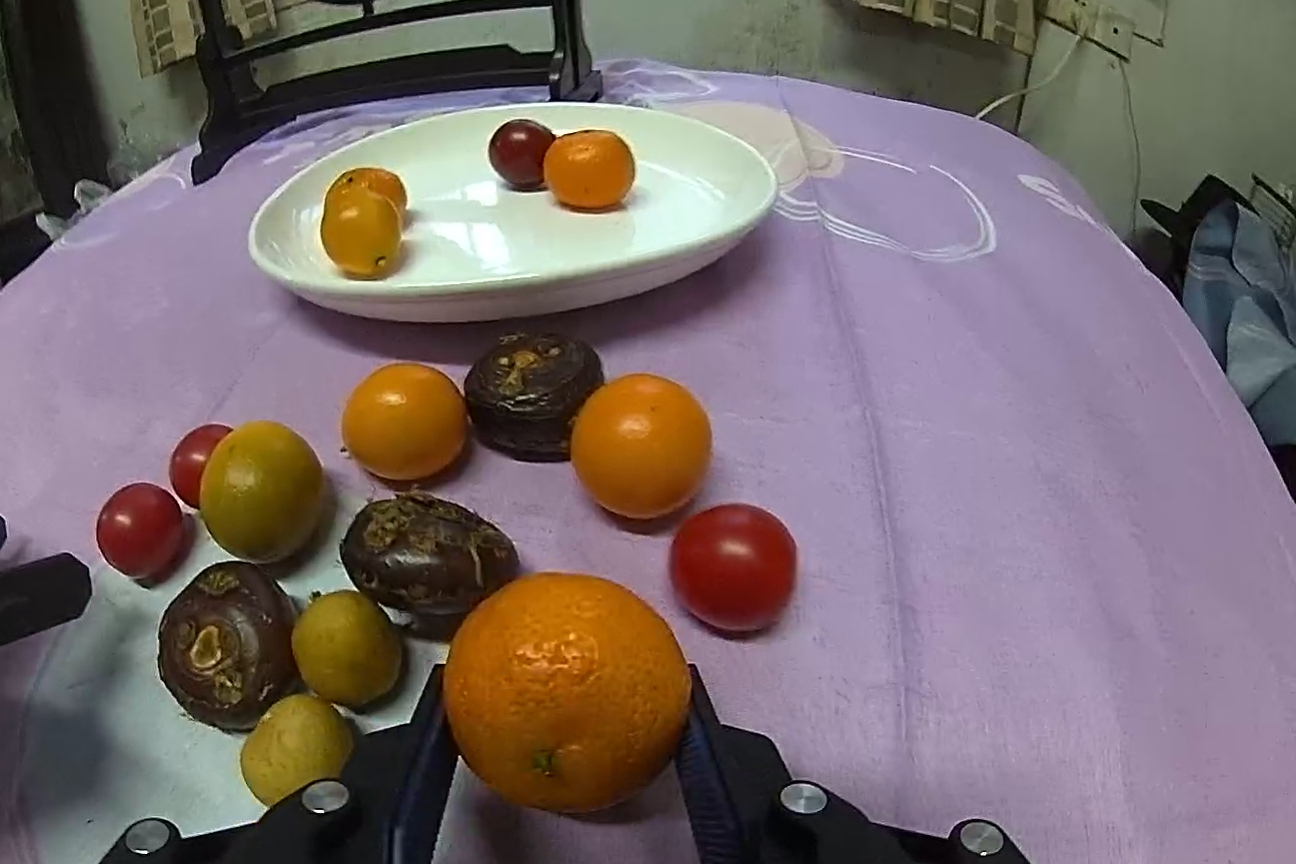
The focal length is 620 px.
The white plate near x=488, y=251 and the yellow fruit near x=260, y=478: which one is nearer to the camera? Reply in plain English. The yellow fruit is nearer the lens.
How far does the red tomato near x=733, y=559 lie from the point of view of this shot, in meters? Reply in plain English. 0.132 m, roughly.
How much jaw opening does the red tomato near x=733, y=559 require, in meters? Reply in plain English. Approximately 0.029 m.
